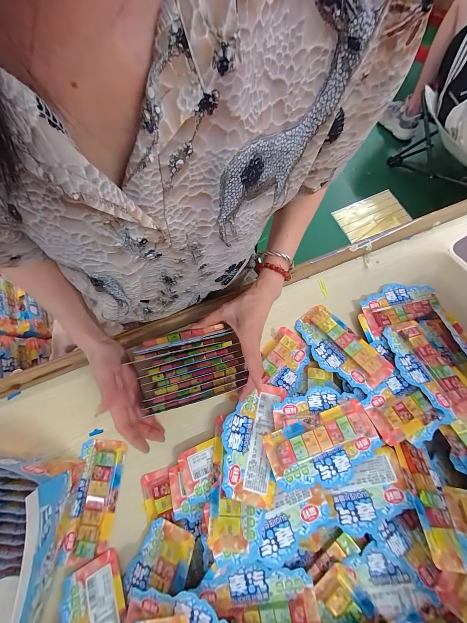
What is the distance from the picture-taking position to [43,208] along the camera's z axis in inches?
6.62

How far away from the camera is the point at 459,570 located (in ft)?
0.82

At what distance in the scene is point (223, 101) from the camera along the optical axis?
0.458ft

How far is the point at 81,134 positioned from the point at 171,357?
28.0 centimetres

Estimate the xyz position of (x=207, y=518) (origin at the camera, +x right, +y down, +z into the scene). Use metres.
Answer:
(-0.032, 0.257, 0.304)

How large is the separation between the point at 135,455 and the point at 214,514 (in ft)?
0.45

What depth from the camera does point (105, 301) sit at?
0.28 m

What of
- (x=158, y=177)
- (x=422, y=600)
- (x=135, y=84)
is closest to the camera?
(x=135, y=84)

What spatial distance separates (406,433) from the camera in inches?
12.63

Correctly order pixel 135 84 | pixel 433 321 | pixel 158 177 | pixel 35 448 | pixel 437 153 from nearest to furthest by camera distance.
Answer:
pixel 135 84 < pixel 158 177 < pixel 35 448 < pixel 433 321 < pixel 437 153

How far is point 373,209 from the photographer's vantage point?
1.27m

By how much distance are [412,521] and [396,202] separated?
1.40m

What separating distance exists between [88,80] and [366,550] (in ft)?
1.60

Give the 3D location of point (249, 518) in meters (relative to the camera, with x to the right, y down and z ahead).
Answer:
(0.020, 0.251, 0.298)

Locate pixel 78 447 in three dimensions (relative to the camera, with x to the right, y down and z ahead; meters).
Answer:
(-0.228, 0.199, 0.360)

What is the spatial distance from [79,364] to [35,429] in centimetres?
11.1

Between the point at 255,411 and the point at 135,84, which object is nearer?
the point at 135,84

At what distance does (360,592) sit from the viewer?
27.7cm

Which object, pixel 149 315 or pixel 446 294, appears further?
pixel 446 294

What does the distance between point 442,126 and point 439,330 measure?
1293mm

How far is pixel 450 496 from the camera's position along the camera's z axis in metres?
0.30

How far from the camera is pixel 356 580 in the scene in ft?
0.92

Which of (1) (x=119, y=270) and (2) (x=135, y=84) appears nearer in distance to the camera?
(2) (x=135, y=84)
